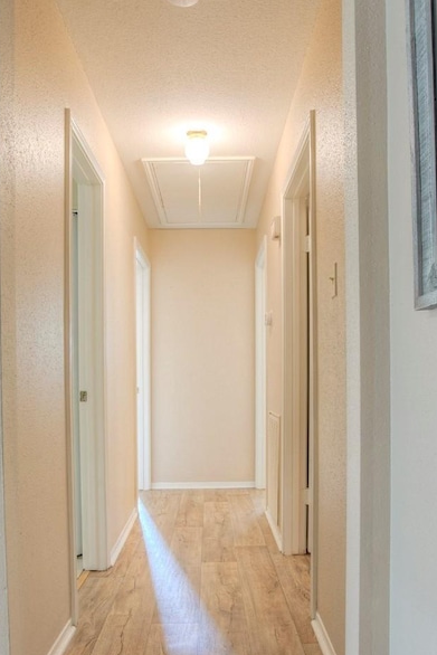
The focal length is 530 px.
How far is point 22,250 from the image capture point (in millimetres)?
1755

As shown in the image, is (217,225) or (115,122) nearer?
(115,122)

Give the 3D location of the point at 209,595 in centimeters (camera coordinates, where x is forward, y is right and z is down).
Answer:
(243, -4, 131)

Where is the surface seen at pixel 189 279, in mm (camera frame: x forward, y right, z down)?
(5130, -275, -416)

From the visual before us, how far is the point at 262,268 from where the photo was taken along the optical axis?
472 centimetres

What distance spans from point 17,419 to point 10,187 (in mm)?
633

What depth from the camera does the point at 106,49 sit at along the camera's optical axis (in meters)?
2.44

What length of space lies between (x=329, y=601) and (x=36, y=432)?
1237mm

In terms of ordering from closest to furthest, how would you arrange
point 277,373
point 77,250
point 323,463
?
point 323,463 < point 77,250 < point 277,373

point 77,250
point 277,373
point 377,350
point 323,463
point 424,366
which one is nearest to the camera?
point 424,366

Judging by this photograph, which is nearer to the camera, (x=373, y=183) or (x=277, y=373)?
(x=373, y=183)

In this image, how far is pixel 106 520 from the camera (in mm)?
2729

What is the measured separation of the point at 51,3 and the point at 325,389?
1.73 meters

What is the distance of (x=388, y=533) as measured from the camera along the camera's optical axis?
125 cm

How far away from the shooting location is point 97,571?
2694mm

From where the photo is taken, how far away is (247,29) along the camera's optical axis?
2.31m

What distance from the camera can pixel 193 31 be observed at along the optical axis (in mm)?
2319

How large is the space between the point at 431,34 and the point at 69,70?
67.1 inches

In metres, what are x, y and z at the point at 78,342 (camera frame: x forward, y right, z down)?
(2.74, -0.72, 0.09)

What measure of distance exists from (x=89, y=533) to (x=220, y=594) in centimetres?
77

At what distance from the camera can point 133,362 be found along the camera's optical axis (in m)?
3.86

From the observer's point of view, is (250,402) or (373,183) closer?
(373,183)

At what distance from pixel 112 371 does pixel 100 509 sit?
79cm
